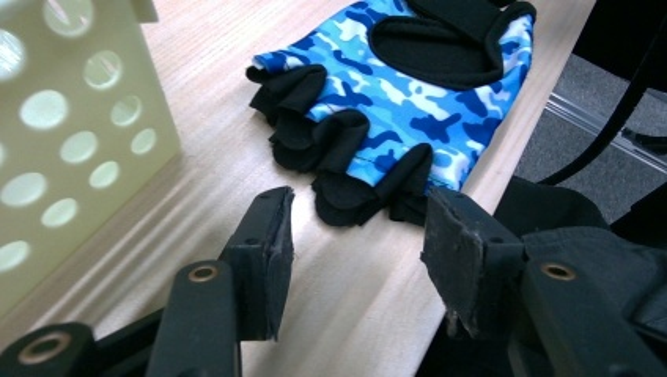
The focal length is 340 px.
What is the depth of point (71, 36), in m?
0.07
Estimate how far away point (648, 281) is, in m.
0.23
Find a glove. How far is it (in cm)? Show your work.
Pixel: (386, 96)
Opposite edges: (265, 113), (505, 113)
Size in pixels = 505 − 265 = 240 px
Physical size ≈ 9.4 cm
Depth = focal length × physical size / size in pixels = 340 × 9.4 / 240 = 13.3 cm
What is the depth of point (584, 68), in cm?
131.3
